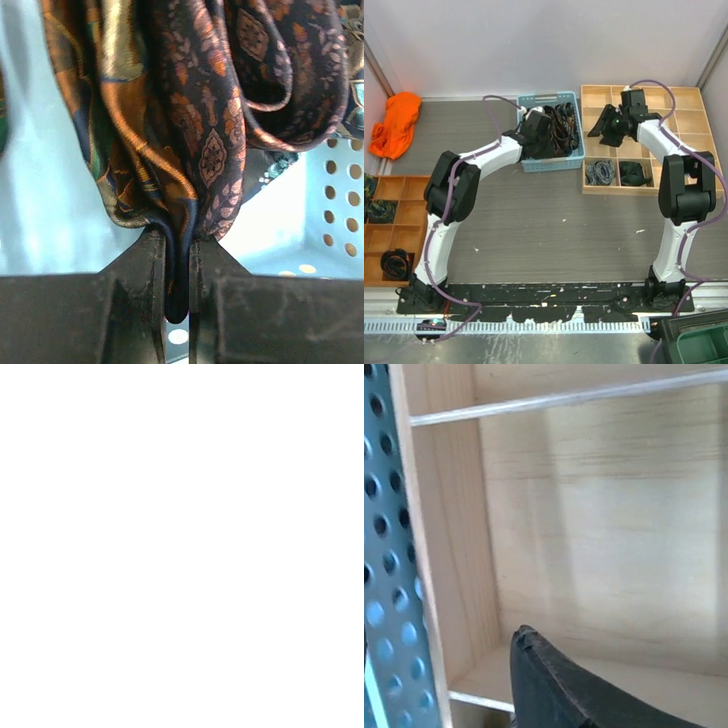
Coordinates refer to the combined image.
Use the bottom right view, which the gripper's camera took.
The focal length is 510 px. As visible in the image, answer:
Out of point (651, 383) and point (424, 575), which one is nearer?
point (651, 383)

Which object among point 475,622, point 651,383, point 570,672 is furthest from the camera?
point 475,622

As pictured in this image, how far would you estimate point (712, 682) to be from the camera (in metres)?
0.199

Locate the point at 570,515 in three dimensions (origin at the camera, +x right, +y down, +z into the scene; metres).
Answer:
(0.009, -0.012, 0.210)

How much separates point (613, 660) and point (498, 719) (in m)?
0.062

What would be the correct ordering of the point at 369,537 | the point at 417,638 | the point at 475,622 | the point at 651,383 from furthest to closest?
1. the point at 475,622
2. the point at 417,638
3. the point at 369,537
4. the point at 651,383

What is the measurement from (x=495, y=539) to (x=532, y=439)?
0.047m

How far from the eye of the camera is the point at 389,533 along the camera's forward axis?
17.9cm

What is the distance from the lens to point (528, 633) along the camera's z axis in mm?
132

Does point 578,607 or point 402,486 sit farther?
point 578,607

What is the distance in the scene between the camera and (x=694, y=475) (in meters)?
0.189

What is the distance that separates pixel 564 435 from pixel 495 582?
0.072m

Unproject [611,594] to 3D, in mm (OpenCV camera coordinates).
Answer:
(25, 20, 211)

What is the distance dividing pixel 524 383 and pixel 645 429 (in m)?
0.049

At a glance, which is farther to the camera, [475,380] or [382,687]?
[475,380]

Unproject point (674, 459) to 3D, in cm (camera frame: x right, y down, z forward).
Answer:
(4.3, -3.0, 19.0)

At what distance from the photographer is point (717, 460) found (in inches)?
7.28

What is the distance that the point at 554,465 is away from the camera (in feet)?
0.679

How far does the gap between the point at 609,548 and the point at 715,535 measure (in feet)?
0.123

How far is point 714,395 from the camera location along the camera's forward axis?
181 mm

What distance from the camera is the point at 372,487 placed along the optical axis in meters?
0.176

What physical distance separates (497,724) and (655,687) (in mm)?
77

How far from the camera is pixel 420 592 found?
0.629ft
